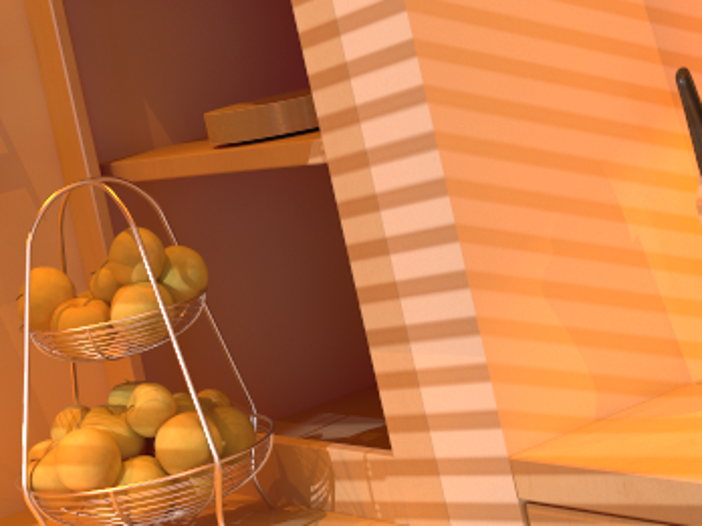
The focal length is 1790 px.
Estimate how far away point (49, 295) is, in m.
1.778
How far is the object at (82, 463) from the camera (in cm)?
168.5
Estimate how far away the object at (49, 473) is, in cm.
173.8
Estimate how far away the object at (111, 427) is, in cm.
173.6
